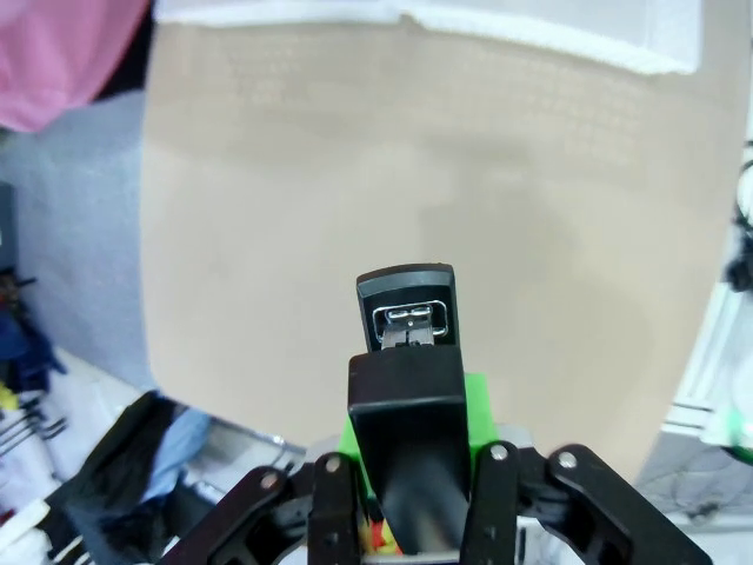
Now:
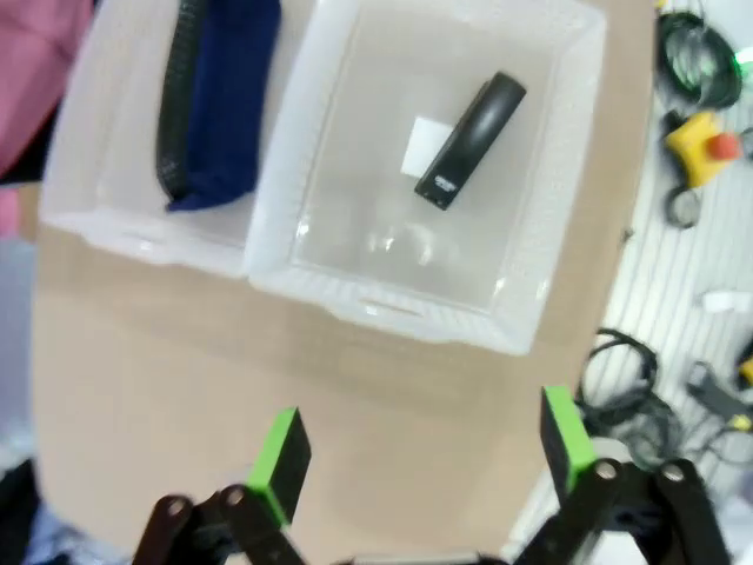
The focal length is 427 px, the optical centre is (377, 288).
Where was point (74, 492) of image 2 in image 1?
[185, 354]
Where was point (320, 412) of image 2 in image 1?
[474, 188]
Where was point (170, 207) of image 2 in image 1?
out of view
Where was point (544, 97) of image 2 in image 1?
out of view
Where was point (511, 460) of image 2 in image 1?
[688, 248]
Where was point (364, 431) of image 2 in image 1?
[525, 208]
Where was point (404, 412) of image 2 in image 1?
[569, 182]
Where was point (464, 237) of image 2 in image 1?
out of view
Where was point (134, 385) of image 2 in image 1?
[257, 196]
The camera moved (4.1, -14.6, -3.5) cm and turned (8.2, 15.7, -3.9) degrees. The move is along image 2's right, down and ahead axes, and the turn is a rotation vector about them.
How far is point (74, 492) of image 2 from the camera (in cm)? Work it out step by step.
Match in image 1: (185, 354)
Lens distortion: too large to triangulate
Depth ≈ 41.0 cm
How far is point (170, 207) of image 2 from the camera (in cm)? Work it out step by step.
Match in image 1: out of view, so can't triangulate
Depth ≈ 28.9 cm
